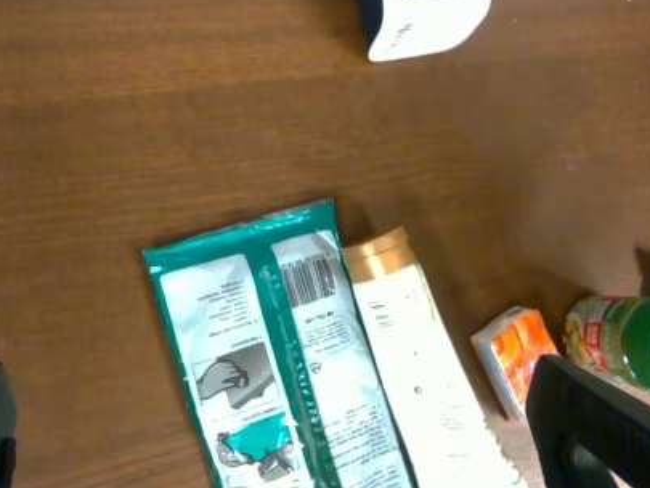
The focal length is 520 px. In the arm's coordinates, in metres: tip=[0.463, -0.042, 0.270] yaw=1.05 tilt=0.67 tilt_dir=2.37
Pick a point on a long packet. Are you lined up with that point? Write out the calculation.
Long packet: pixel (252, 289)
Where the gripper would land if lowered straight down: (197, 324)
Error right in the image ≈ 0.037 m
Error up in the image ≈ 0.024 m
Image right, in the arm's axes = (cos(yaw), sin(yaw)) = (cos(1.05), sin(1.05)) = (0.498, 0.867)
Image up, in the arm's axes = (-sin(yaw), cos(yaw)) = (-0.867, 0.498)
Move = error right × image right + error up × image up = 0.037 × (0.498, 0.867) + 0.024 × (-0.867, 0.498) = (-0.002, 0.044) m
Goal = tip + move = (0.463, -0.042) + (-0.002, 0.044) = (0.461, 0.002) m
Length of the move = √((-0.002)² + 0.044²) = 0.044 m
Lined up (within 0.02 m)? 0.044 ≥ 0.02, so no
